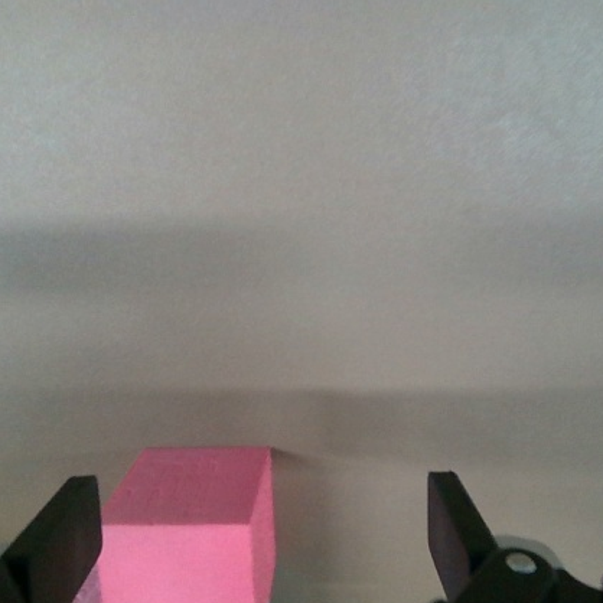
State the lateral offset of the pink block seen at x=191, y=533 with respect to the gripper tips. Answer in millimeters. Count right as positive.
-27
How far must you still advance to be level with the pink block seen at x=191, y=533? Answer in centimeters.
2.3
